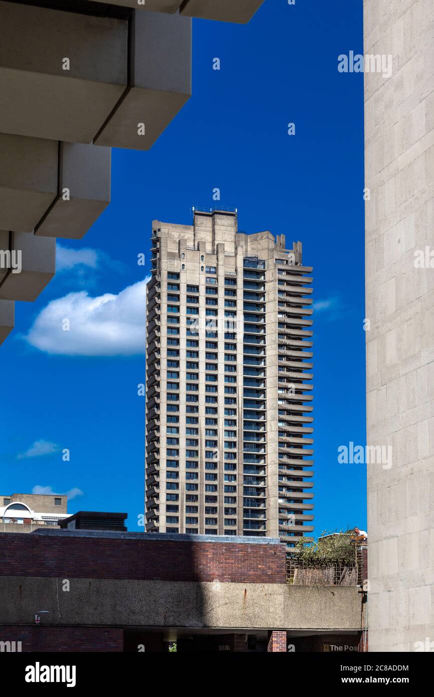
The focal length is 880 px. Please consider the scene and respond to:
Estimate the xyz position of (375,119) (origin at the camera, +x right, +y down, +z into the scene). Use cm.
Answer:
(384, -553, 2123)

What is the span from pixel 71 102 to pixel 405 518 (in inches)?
578

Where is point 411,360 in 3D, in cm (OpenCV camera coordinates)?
(416, 26, 1878)

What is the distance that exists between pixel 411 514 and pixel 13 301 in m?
10.7

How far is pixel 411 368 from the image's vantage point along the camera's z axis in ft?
61.6

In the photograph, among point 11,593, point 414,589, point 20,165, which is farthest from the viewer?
point 11,593

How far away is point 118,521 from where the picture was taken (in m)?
52.4

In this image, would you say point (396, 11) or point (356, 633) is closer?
point (396, 11)

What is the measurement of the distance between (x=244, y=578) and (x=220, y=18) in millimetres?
37755

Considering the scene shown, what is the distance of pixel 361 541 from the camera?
77312 millimetres

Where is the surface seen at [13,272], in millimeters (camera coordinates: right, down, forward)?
(-2083, -776, 8977)

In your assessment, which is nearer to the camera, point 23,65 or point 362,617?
point 23,65

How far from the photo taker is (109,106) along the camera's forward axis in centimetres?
581

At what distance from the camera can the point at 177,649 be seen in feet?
177

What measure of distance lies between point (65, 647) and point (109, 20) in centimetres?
3512

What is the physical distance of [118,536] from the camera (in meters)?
39.4

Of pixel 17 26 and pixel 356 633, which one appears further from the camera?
pixel 356 633

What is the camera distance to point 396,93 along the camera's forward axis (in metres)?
20.2

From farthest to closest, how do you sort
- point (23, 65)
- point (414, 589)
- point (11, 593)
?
1. point (11, 593)
2. point (414, 589)
3. point (23, 65)

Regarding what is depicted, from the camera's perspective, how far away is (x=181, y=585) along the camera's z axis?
130 ft

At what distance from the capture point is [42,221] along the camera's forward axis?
773 centimetres
